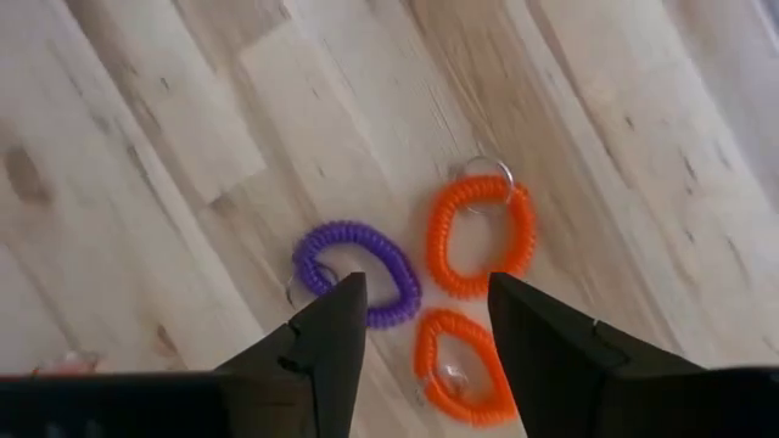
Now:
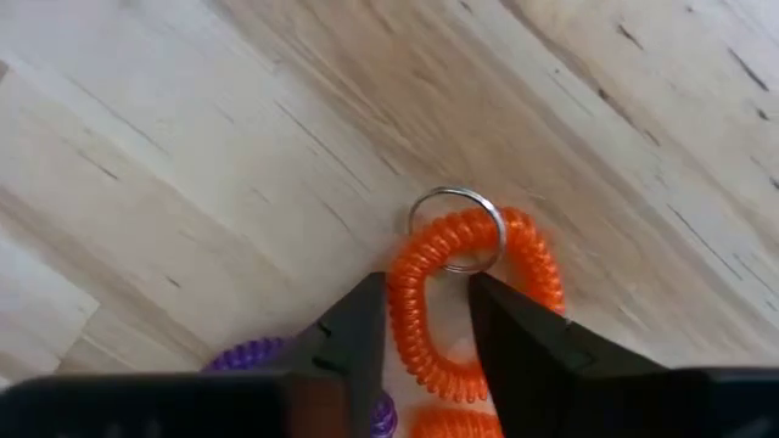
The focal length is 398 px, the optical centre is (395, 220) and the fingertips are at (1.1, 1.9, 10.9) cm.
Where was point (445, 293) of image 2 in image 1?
[463, 224]
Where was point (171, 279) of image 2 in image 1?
[320, 168]
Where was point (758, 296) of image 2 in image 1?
[662, 297]
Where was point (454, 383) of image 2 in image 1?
[460, 288]
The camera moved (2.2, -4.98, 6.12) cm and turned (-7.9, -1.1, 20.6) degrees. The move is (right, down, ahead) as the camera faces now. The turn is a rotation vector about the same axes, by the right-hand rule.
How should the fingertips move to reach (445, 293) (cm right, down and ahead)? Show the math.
Same point in image 1: (463, 224)
Lens distortion: small
With the camera's turn undone = (463, 224) rotated by (7.9, 1.1, -20.6) degrees = (459, 144)
Parallax in y = 144 - 293 = -149 px
Pixels from centre = 144 - 220 = -76 px
Depth = (focal length * move down - pixels from centre * move ahead) / parallax = (398 * (-4.98) - (-76) * 6.12) / (-149) = (-1982.04 - (-465.12)) / (-149) = -1516.92 / (-149) = 10.2 cm
Right of the camera = (x - centre x) * depth / focal length = (445 - 395) * 10.2 / 398 = 1.3 cm
Down from the camera = (y - centre y) * depth / focal length = (293 - 220) * 10.2 / 398 = 1.9 cm
Offset = (right, down, depth) - fingertips = (1.3, 1.9, 10.2) - (1.1, 1.9, 10.9) = (0.2, 0.0, -0.7) cm
Between the fingers? yes
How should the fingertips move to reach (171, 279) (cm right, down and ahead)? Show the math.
Same point in image 1: (320, 168)
Lens distortion: small
With the camera's turn undone = (320, 168) rotated by (7.9, 1.1, -20.6) degrees = (302, 142)
Parallax in y = 142 - 279 = -137 px
Pixels from centre = 142 - 220 = -78 px
Depth = (focal length * move down - pixels from centre * move ahead) / parallax = (398 * (-4.98) - (-78) * 6.12) / (-137) = (-1982.04 - (-477.36)) / (-137) = -1504.68 / (-137) = 11.0 cm
Right of the camera = (x - centre x) * depth / focal length = (171 - 395) * 11.0 / 398 = -6.2 cm
Down from the camera = (y - centre y) * depth / focal length = (279 - 220) * 11.0 / 398 = 1.6 cm
Offset = (right, down, depth) - fingertips = (-6.2, 1.6, 11.0) - (1.1, 1.9, 10.9) = (-7.3, -0.3, 0.1) cm
Between the fingers? no
